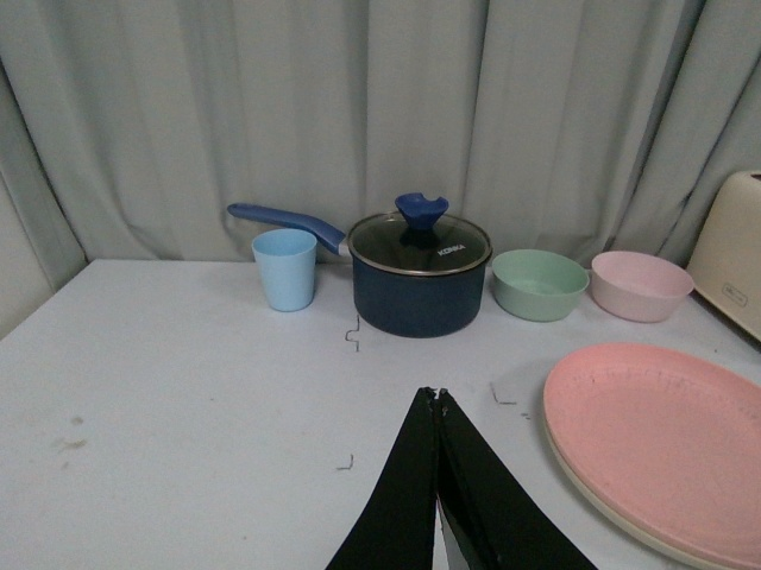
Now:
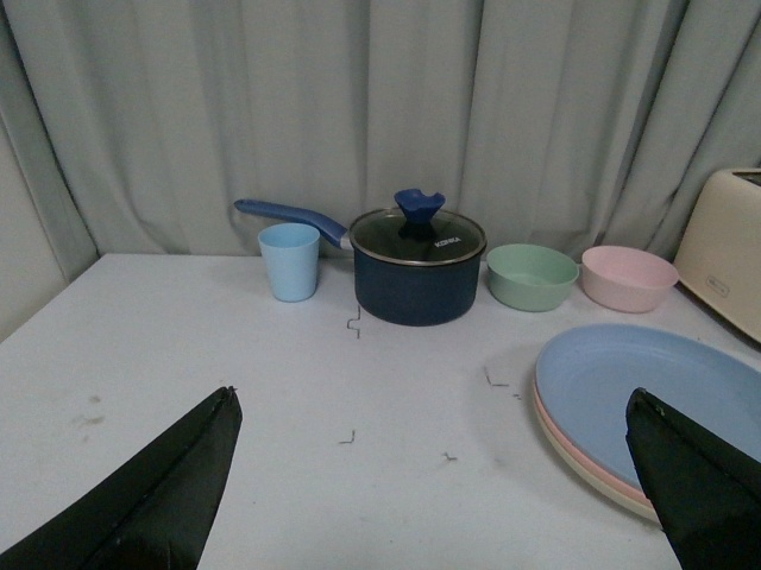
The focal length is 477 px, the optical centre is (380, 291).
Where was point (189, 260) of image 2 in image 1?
[181, 266]
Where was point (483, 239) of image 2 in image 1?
[488, 246]
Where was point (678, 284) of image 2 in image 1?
[693, 293]
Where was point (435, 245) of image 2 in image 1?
[438, 253]
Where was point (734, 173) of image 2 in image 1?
[752, 176]
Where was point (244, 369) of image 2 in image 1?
[237, 387]
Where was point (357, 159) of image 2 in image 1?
[355, 161]
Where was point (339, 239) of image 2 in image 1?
[337, 245]
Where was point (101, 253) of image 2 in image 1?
[90, 259]
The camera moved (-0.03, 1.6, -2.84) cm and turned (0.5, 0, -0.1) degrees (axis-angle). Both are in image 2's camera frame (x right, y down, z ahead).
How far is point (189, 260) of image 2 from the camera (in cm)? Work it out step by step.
In image 1: (181, 266)
Lens distortion: small
Corrected for the turn = (181, 266) rotated by (-0.5, 0, 0.1) degrees = (181, 270)
Parallax in y = 270 − 260 = 10 px
Pixels from centre = 270 − 291 = -21 px
Depth = (focal length × move down − pixels from centre × move ahead) / parallax = (477 × 1.6 − (-21) × (-2.84)) / 10 = (763.2 − 59.64) / 10 = 703.56 / 10 = 70.4 cm
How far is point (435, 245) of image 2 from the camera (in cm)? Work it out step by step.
In image 1: (438, 253)
Lens distortion: small
Corrected for the turn = (438, 253) rotated by (-0.5, 0, 0.1) degrees = (438, 257)
Parallax in y = 257 − 245 = 12 px
Pixels from centre = 257 − 291 = -34 px
Depth = (focal length × move down − pixels from centre × move ahead) / parallax = (477 × 1.6 − (-34) × (-2.84)) / 12 = (763.2 − 96.56) / 12 = 666.64 / 12 = 55.6 cm
